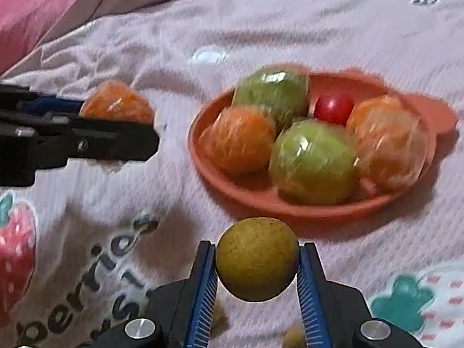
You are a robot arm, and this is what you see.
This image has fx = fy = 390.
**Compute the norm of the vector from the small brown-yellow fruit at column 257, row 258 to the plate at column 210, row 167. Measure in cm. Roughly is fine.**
Approx. 13 centimetres.

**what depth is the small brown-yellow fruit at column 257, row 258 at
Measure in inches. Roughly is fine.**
Approx. 4 inches.

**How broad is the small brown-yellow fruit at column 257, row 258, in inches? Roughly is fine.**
Approx. 1 inch.

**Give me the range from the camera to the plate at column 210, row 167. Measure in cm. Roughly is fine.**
Approx. 23 centimetres.

